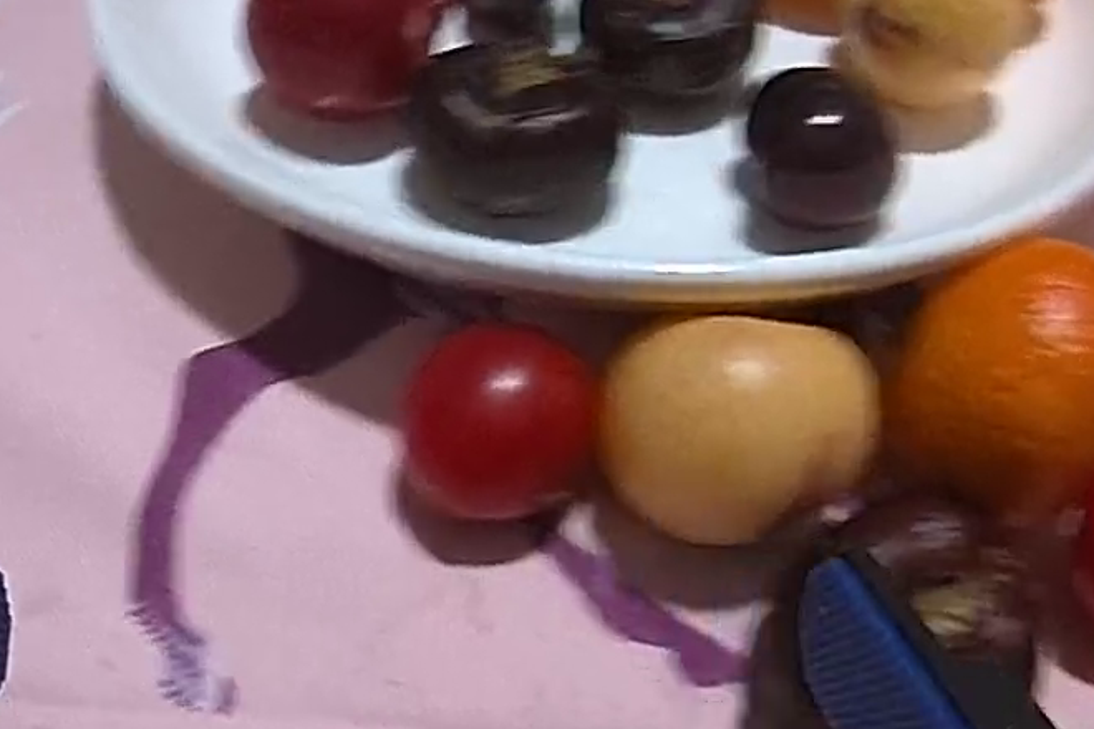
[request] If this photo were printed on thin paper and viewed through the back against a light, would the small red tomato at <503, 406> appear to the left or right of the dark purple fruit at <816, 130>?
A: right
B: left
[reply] A
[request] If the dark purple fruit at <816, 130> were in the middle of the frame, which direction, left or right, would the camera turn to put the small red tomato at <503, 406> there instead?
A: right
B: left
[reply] B
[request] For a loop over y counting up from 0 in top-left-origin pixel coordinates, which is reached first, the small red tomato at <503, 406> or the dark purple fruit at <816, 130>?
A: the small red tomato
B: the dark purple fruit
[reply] B
